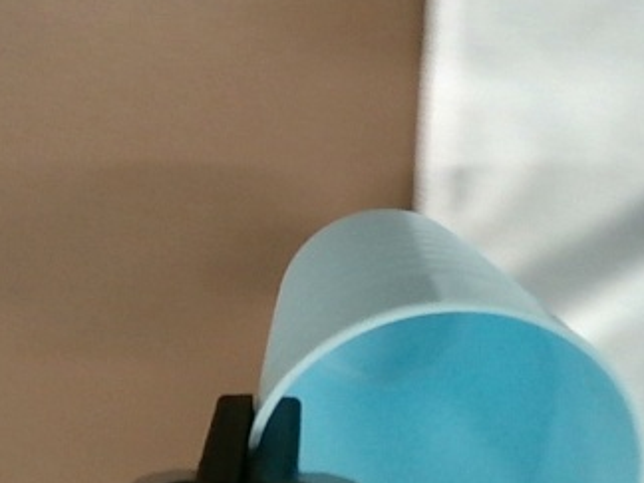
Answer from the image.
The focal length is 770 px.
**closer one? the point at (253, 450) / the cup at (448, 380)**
the point at (253, 450)

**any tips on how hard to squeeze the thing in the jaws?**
Gently, the thin wall could flex.

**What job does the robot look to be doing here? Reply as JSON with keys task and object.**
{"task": "gripping by the rim", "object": "light blue cup"}

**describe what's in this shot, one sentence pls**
A light blue cup has its rim between dark gripper fingers, with a plain brown surface on the left and a white, cloth-like surface on the right.

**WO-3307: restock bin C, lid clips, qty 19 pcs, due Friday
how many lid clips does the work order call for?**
19 pcs

